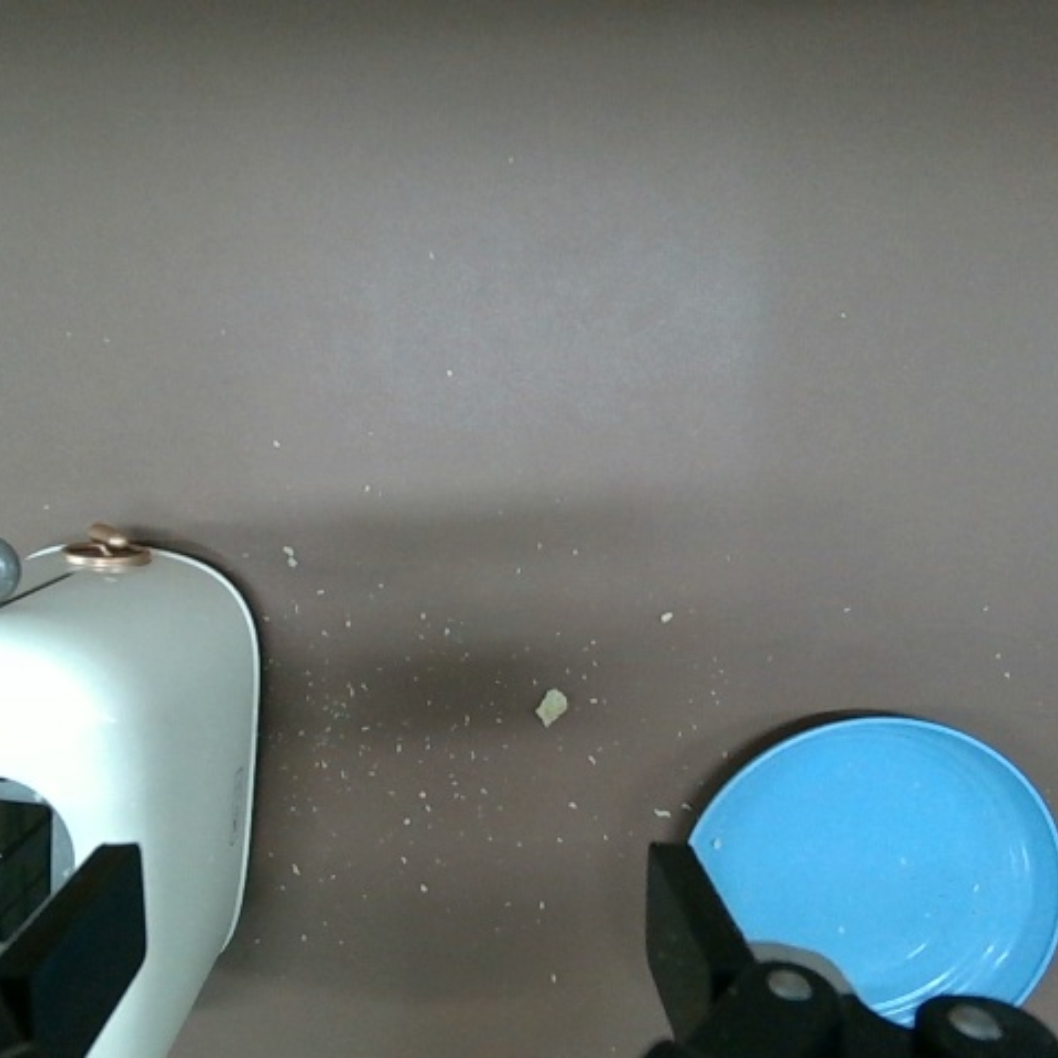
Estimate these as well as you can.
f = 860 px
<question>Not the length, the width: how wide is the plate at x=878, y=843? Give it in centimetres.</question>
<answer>18.6 cm</answer>
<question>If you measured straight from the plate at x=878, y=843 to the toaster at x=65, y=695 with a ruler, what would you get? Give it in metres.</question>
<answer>0.406 m</answer>
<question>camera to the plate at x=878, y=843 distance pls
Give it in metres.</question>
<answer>0.448 m</answer>
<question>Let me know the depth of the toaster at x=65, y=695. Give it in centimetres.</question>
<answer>28.6 cm</answer>
